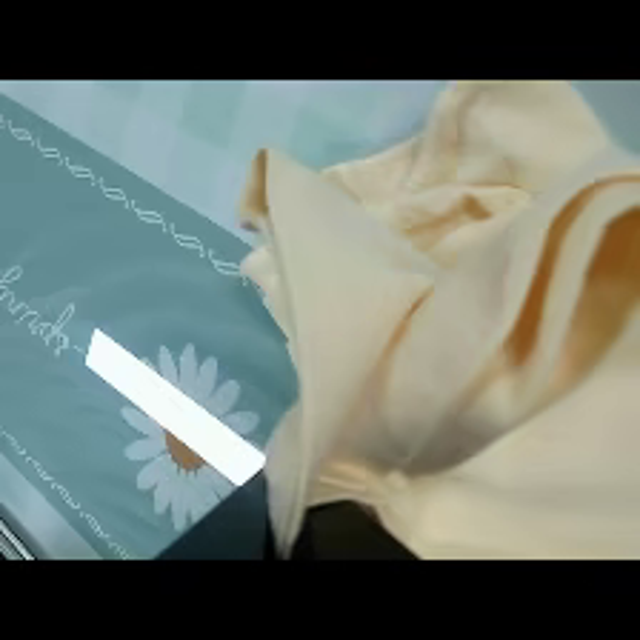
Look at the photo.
**Question:** What's the distance from my viewpoint to the point at (121, 184)? Reply in plain English.
**Answer:** The point at (121, 184) has a depth from the camera of 48.3cm.

**Question:** What's the distance from my viewpoint to the point at (70, 147)? Reply in plain English.
**Answer:** The point at (70, 147) has a depth from the camera of 51.4cm.

**Question:** What's the distance from my viewpoint to the point at (55, 472)? Reply in plain English.
**Answer:** The point at (55, 472) has a depth from the camera of 53.7cm.

**Question:** What's the distance from my viewpoint to the point at (84, 452)? Reply in plain English.
**Answer:** The point at (84, 452) has a depth from the camera of 51.1cm.

**Question:** What's the distance from my viewpoint to the point at (21, 375)? Reply in plain English.
**Answer:** The point at (21, 375) has a depth from the camera of 55.0cm.

**Question:** What's the distance from my viewpoint to the point at (35, 181)? Reply in plain English.
**Answer:** The point at (35, 181) has a depth from the camera of 53.4cm.

**Question:** Camera-to-point at (67, 515) range? Reply in plain English.
**Answer:** Along the camera's viewing axis, the point at (67, 515) is 51.7cm out.

**Question:** distance the point at (67, 515) and the point at (35, 181)
Reply in plain English.
**Answer:** The 3D distance between the point at (67, 515) and the point at (35, 181) comes to 27.1cm.

